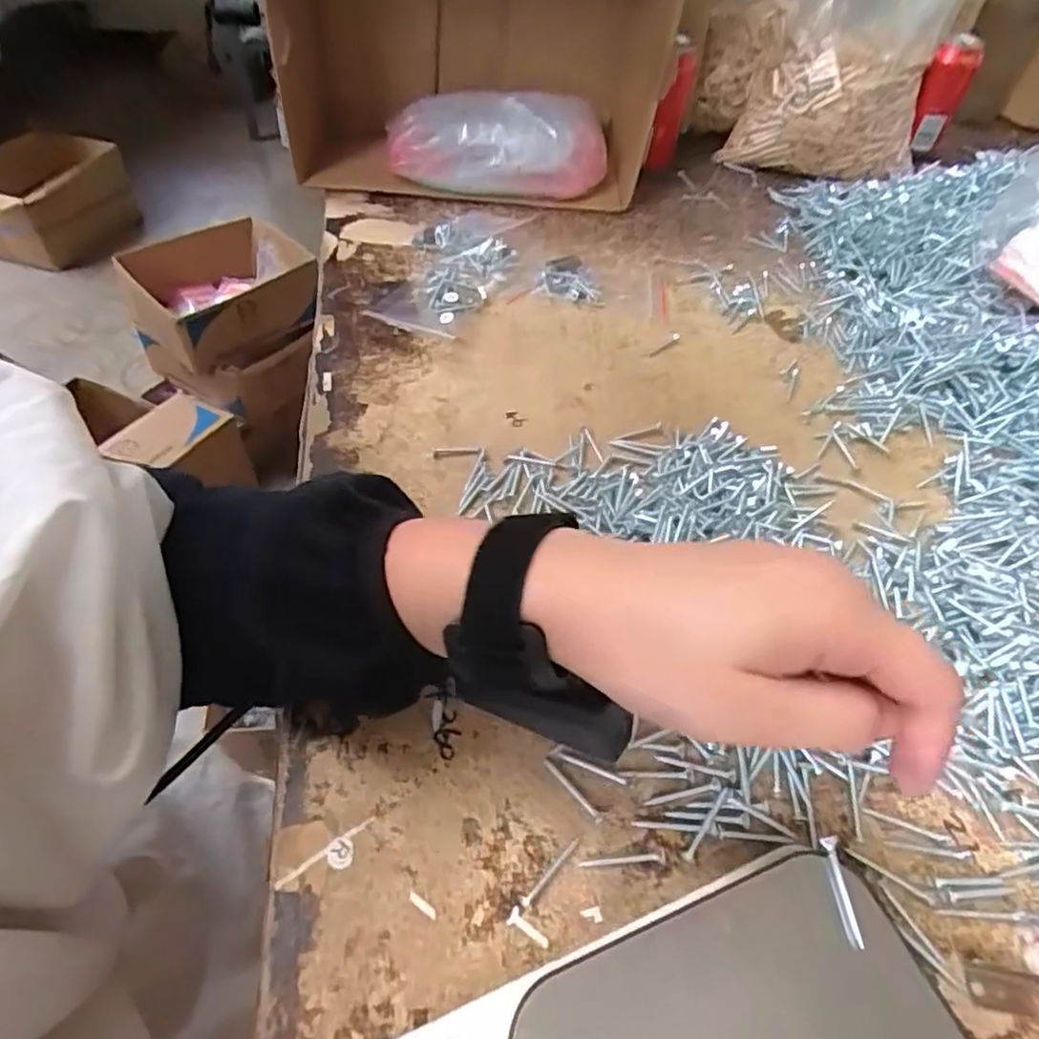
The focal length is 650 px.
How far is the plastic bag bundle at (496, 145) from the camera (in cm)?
61.2
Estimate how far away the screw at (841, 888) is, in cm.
23.0
